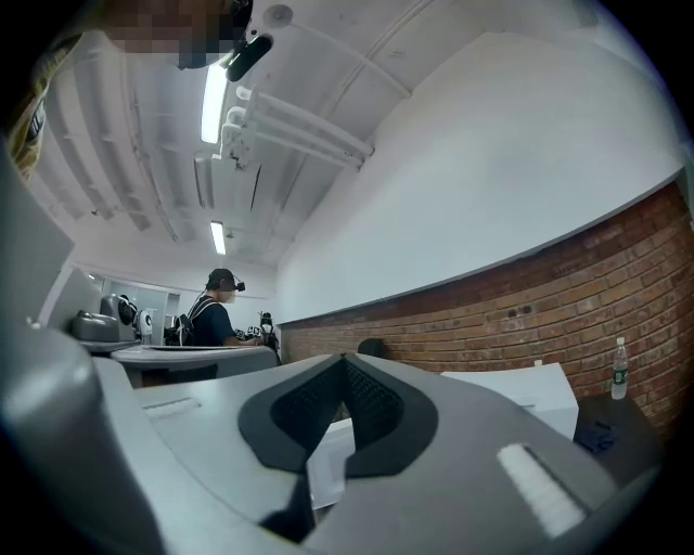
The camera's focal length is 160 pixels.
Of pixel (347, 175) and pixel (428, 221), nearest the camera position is pixel (428, 221).
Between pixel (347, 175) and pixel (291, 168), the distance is 0.8 meters.
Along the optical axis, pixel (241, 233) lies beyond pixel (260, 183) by 0.9 meters.
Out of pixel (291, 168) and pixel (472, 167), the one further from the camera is pixel (291, 168).
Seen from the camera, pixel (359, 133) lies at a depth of 1.5 meters.
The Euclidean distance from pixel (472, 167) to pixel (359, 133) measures 1.4 meters.
